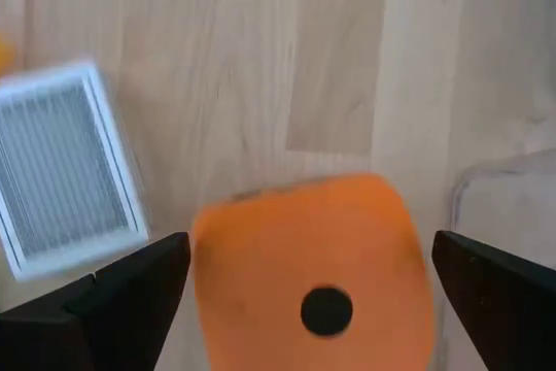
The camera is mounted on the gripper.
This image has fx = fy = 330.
### If the image is split into two equal columns numbered 0 and 1 from the right, which holds the white card deck, column 0 or column 1?
Column 1.

### Someone behind the camera has a finger on the white card deck. Should I tell them to slide it left or right to reach the orange die @ [315, 278]?
Right.

